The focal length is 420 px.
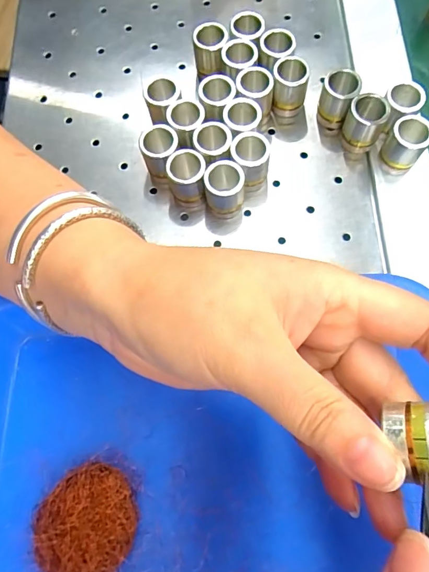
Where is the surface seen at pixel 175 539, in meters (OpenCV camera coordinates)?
(-0.019, 0.126, 0.211)

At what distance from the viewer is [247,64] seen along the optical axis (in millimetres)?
256

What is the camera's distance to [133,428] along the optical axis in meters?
0.22

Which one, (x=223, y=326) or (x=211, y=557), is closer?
(x=223, y=326)

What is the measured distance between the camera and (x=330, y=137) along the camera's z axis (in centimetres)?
27.9

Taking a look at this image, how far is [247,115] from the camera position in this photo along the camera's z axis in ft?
0.82

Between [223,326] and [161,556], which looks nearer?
[223,326]

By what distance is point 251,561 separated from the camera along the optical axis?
0.20m

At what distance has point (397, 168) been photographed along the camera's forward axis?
256 millimetres

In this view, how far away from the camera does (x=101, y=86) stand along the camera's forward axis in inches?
11.94

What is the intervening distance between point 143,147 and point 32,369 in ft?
0.47

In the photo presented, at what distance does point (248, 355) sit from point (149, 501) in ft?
0.44

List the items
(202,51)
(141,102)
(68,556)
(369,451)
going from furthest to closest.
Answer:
1. (141,102)
2. (202,51)
3. (68,556)
4. (369,451)

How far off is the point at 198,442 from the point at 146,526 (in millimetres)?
46

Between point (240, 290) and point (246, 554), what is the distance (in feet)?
0.49

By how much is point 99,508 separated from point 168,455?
0.04m

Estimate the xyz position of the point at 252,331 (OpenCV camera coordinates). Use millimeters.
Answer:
(12, 14, 127)

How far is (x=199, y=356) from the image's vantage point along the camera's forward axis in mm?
128

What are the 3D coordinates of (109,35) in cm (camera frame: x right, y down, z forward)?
(-7.9, -18.8, 30.9)

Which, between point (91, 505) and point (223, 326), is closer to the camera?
point (223, 326)

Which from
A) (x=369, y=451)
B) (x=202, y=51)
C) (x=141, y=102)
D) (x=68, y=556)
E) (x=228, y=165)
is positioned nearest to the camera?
(x=369, y=451)

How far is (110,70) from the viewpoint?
0.995ft

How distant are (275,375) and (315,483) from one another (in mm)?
114
